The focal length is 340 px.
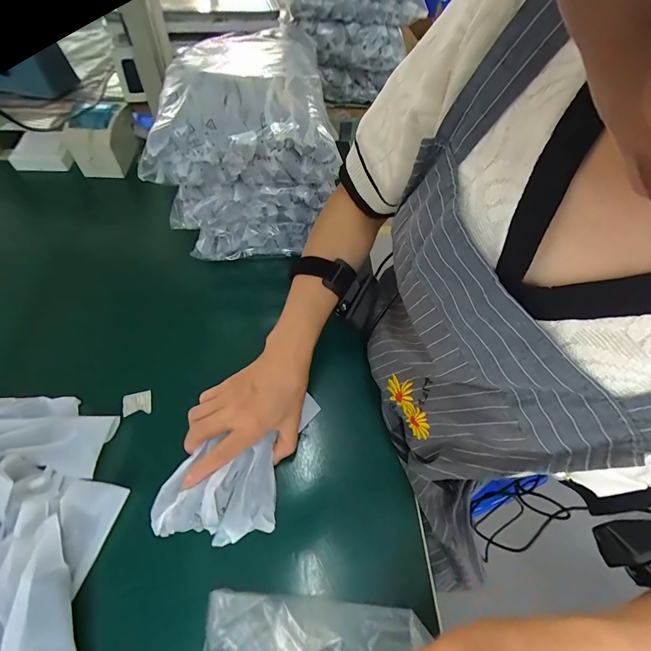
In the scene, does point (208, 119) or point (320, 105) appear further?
point (320, 105)

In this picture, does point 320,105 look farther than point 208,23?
No

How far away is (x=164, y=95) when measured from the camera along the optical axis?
0.38 meters

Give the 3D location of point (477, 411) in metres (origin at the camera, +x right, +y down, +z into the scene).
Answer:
(0.112, 0.064, 0.249)

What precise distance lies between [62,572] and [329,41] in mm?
772

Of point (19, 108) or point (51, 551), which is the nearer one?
point (51, 551)

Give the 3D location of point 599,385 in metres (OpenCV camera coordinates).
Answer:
(0.148, 0.033, 0.181)

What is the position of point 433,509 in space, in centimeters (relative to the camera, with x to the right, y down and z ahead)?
(10.8, 18.5, 33.7)

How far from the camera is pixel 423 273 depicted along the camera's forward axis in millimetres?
243

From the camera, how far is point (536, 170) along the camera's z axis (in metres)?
0.18

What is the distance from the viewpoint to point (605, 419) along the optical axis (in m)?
0.18

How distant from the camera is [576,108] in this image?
16.2 cm

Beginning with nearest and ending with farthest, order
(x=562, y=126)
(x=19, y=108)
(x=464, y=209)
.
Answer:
1. (x=562, y=126)
2. (x=464, y=209)
3. (x=19, y=108)

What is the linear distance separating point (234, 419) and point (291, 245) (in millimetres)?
277

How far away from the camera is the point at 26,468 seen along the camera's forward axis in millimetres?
334

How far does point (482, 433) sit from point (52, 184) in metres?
0.79

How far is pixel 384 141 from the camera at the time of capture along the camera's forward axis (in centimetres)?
28.7

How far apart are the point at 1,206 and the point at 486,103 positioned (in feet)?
2.58

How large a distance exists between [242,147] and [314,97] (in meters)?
0.13

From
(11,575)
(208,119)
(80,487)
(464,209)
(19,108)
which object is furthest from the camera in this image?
(19,108)

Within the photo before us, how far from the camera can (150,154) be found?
35.5 cm

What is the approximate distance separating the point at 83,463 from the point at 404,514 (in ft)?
1.48

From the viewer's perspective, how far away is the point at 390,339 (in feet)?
1.06
